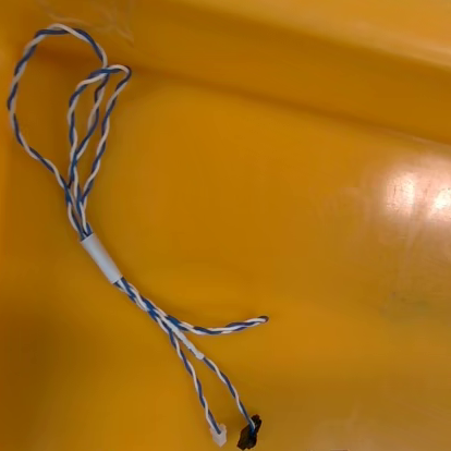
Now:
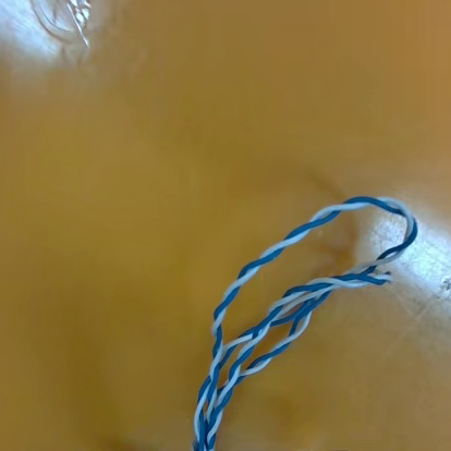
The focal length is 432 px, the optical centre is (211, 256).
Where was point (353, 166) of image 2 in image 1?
[310, 251]
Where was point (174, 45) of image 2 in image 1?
[186, 231]
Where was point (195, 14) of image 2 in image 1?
[191, 211]
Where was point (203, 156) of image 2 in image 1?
[224, 280]
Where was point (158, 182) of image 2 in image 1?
[206, 303]
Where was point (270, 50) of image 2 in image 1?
[238, 212]
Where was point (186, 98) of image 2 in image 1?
[203, 254]
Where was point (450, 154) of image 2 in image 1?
[364, 222]
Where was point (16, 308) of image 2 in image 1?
[154, 399]
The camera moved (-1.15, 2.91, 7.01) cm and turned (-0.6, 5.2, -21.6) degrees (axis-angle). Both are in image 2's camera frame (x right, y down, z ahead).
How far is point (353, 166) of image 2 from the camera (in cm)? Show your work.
Same point in image 1: (310, 251)
Lens distortion: small
Without the rotation = (310, 251) rotated by (0.6, -5.2, 21.6) degrees = (266, 276)
Shift in y = 276 - 166 = 110 px
Pixels from centre = 276 - 256 = 20 px
Depth = (focal length * move down - pixels from centre * move ahead) / shift = (432 * 2.91 - 20 * 7.01) / 110 = (1257.12 - 140.2) / 110 = 1116.92 / 110 = 10.2 cm
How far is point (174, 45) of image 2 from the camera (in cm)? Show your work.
Same point in image 1: (186, 231)
Lens distortion: small
Without the rotation = (186, 231) rotated by (0.6, -5.2, 21.6) degrees = (159, 211)
Shift in y = 211 - 45 = 166 px
Pixels from centre = 211 - 256 = -45 px
Depth = (focal length * move down - pixels from centre * move ahead) / shift = (432 * 2.91 - (-45) * 7.01) / 166 = (1257.12 - (-315.45)) / 166 = 1572.57 / 166 = 9.5 cm
